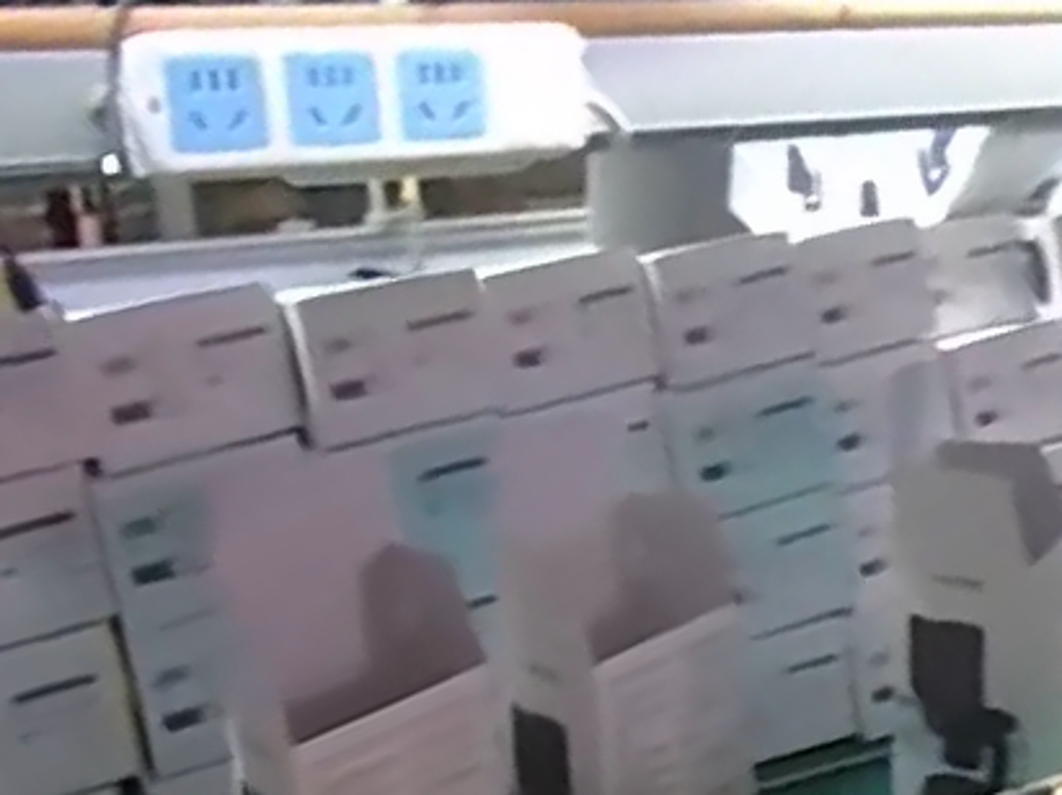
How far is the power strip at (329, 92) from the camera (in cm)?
56.2
